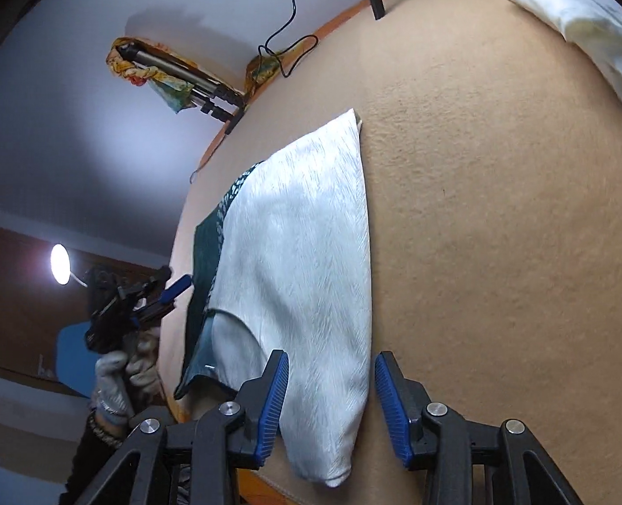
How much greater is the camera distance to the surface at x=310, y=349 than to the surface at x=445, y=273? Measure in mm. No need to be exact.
23
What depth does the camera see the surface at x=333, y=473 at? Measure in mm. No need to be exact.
84
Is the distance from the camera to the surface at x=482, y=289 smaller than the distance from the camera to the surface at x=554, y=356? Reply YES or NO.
NO
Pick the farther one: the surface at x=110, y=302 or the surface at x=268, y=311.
surface at x=110, y=302
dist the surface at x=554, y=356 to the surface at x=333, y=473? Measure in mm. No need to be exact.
95
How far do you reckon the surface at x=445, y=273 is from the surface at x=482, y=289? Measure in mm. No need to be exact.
17
